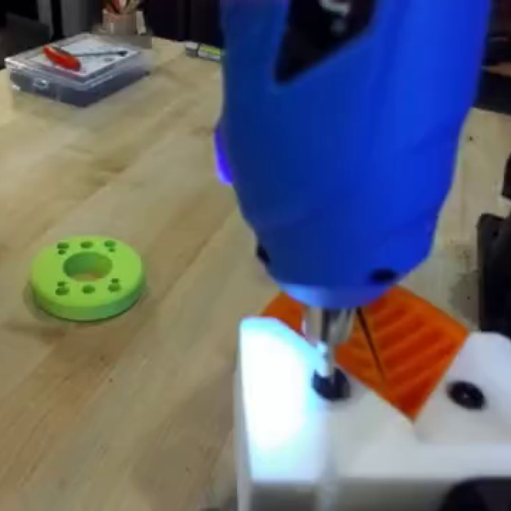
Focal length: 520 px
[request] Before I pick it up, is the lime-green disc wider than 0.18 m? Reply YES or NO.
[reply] NO
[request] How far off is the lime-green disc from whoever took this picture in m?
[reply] 0.426 m
